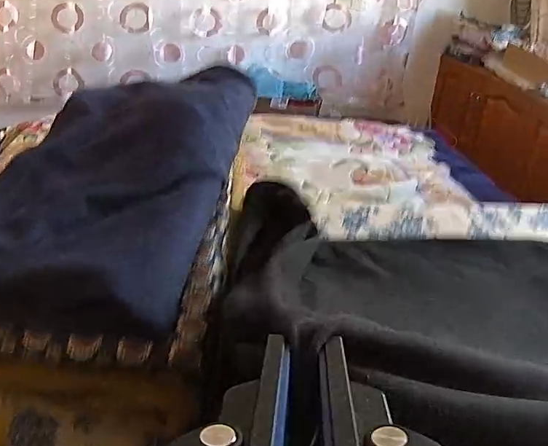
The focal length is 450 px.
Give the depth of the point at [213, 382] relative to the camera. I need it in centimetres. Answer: around 18cm
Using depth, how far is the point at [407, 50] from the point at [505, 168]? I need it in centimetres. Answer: around 74cm
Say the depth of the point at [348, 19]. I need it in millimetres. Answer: around 1858mm
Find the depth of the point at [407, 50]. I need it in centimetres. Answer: around 199cm
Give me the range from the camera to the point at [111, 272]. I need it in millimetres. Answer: around 179mm
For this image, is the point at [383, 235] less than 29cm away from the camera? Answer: no
